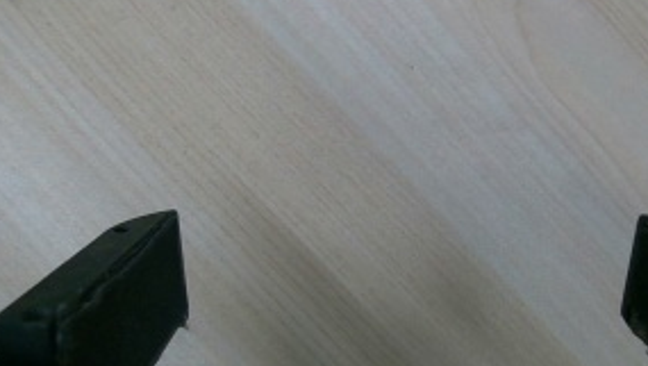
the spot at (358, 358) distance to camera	127 millimeters
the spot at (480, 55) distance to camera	139 millimeters
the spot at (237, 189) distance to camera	132 millimeters
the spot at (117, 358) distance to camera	70 millimeters
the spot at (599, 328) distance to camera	129 millimeters
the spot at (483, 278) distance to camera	131 millimeters
